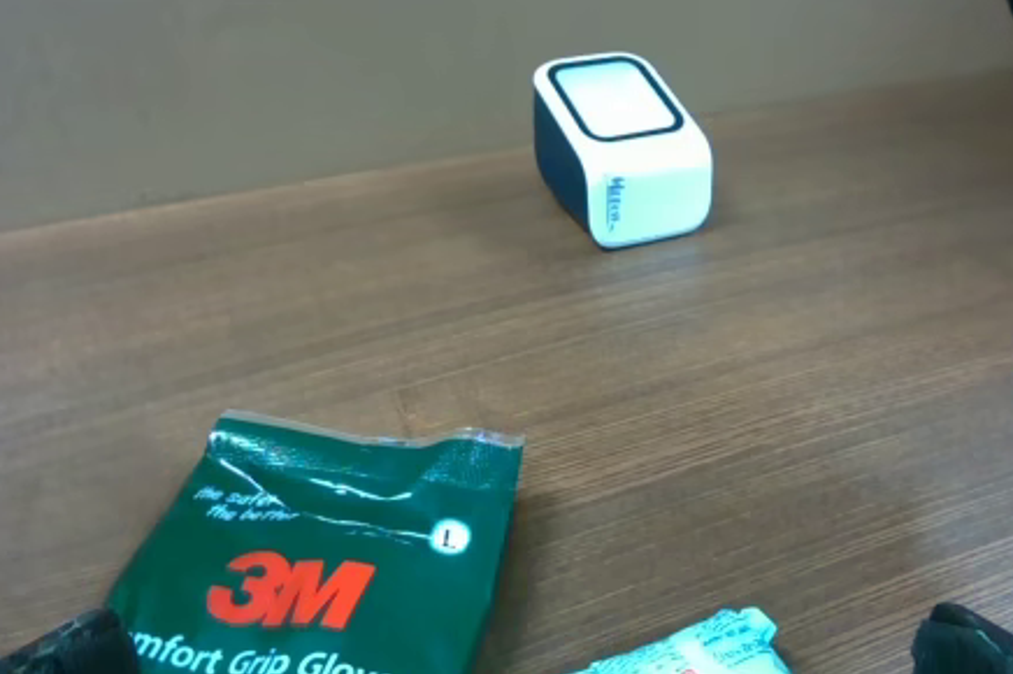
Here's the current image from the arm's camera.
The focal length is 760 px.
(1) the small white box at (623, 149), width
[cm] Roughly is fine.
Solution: 11 cm
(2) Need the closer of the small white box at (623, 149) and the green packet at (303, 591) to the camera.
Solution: the green packet
